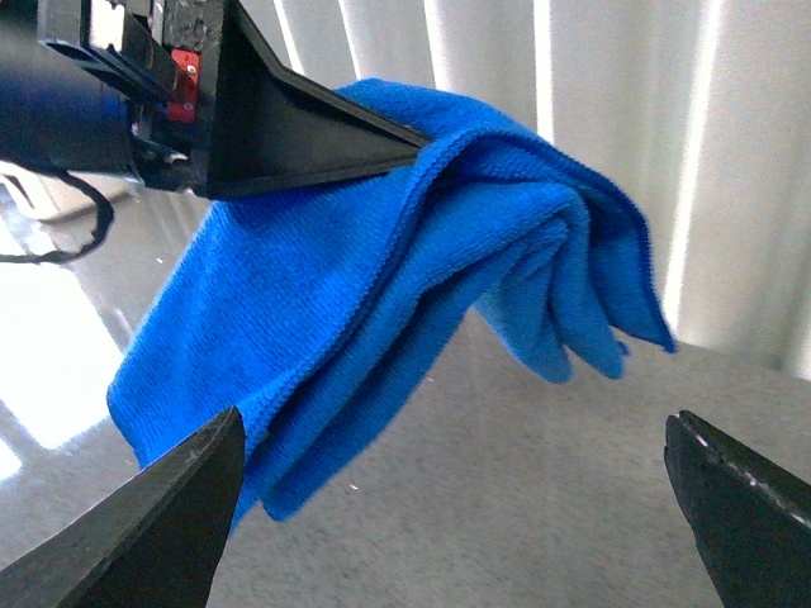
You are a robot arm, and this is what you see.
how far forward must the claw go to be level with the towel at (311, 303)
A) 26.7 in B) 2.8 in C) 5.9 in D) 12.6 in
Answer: B) 2.8 in
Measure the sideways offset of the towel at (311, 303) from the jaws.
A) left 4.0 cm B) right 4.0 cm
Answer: A) left 4.0 cm
